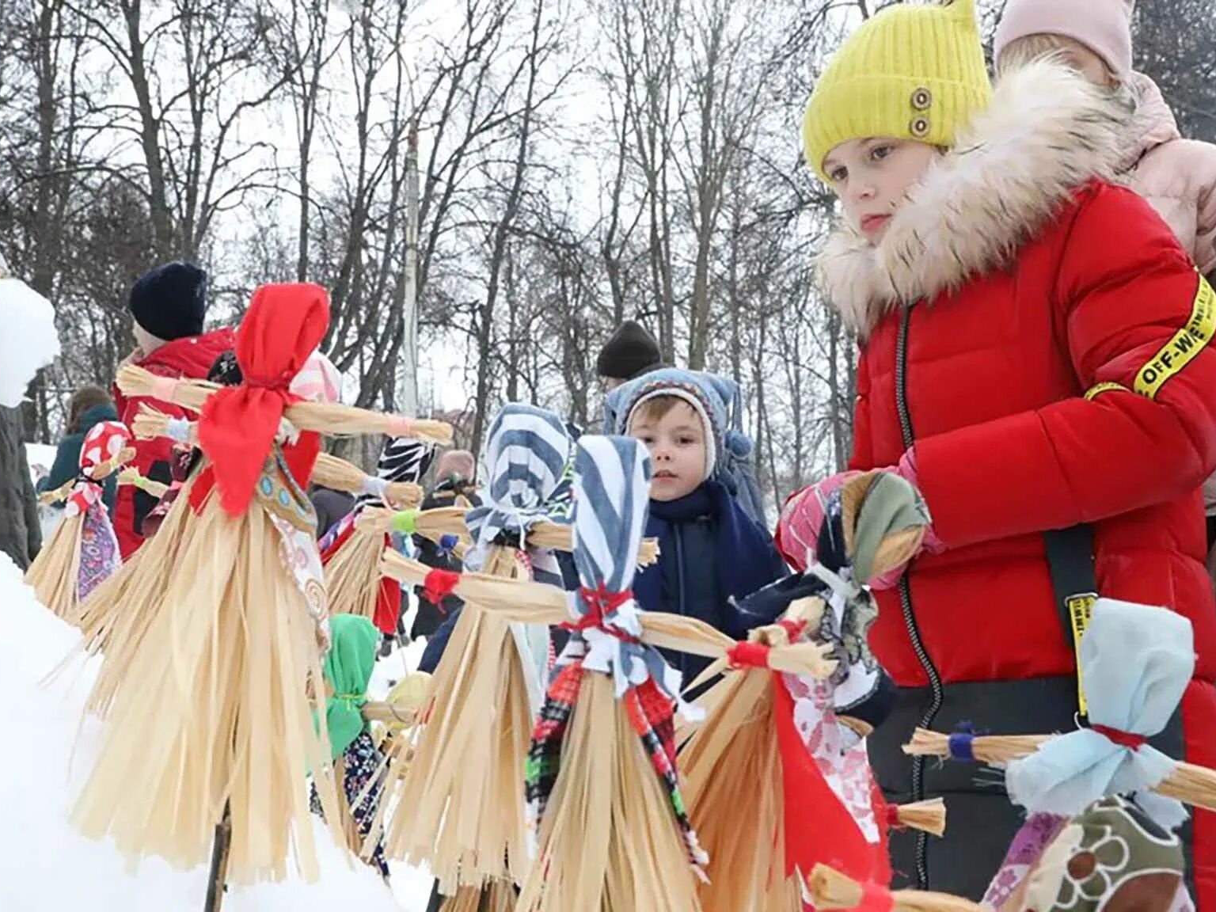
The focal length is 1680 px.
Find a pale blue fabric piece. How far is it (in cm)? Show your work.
Location: (1123, 703)
Endpoints: (1069, 817), (1164, 609)
Apparent span = √((1164 − 1069)² + (817 − 609)²) = 229 px
Physical span ≈ 15.2 cm
Distance from the camera = focal length × physical span ÷ apparent span = 1680 × 15.2 ÷ 229 = 111.5 cm
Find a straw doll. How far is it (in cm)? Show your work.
Location: (234, 625)
Endpoints: (195, 864), (283, 289)
Apparent span = √((283 − 195)² + (864 − 289)²) = 582 px
Physical span ≈ 51.0 cm
Distance from the camera = focal length × physical span ÷ apparent span = 1680 × 51.0 ÷ 582 = 147.2 cm
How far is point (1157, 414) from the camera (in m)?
1.489
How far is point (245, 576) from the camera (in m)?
1.501
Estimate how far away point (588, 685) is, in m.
1.234
